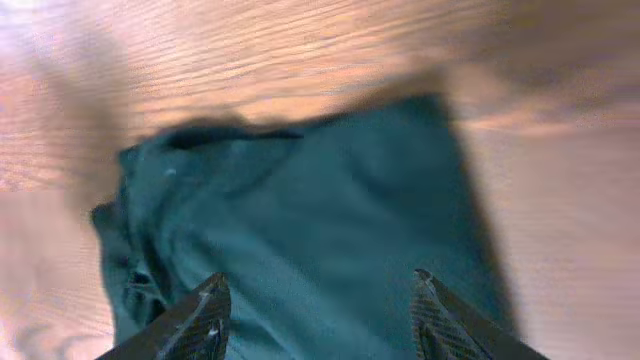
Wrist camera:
Give me the fingertip distance to the dark fabric at (x=312, y=209). Report lengths in m. 0.154 m
